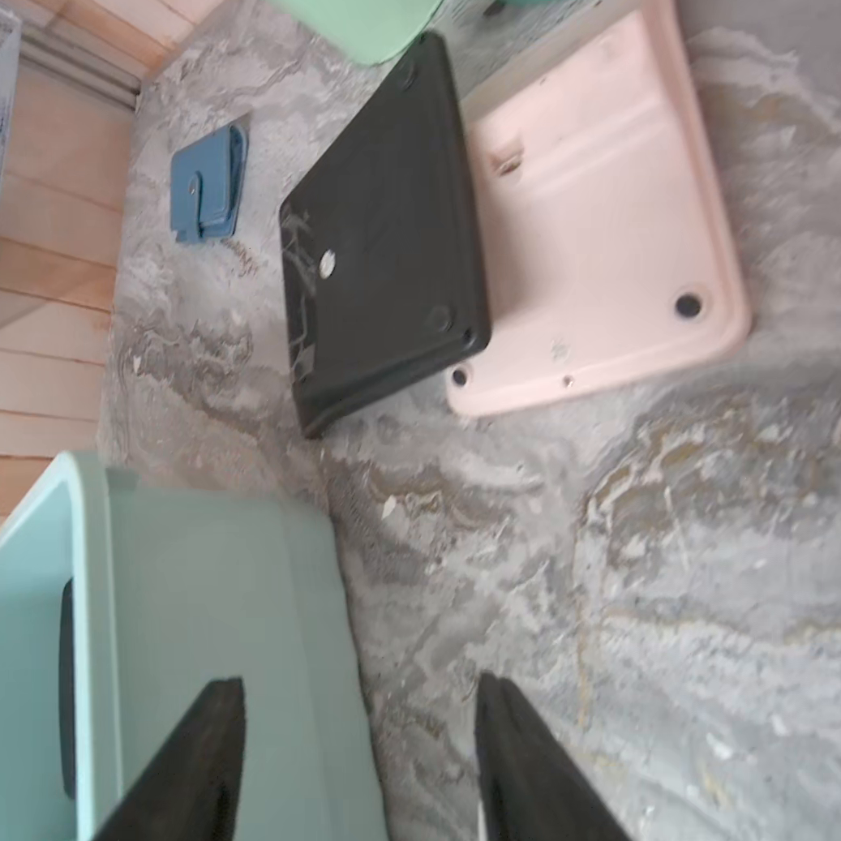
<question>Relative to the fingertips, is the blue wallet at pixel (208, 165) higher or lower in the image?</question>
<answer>Higher.</answer>
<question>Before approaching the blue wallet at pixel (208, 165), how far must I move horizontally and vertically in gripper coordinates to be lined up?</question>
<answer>0.132 meters left, then 0.046 meters up.</answer>
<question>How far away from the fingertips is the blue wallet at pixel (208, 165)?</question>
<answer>Around 0.441 meters.</answer>
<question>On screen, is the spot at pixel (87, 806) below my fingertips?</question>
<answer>Yes.</answer>
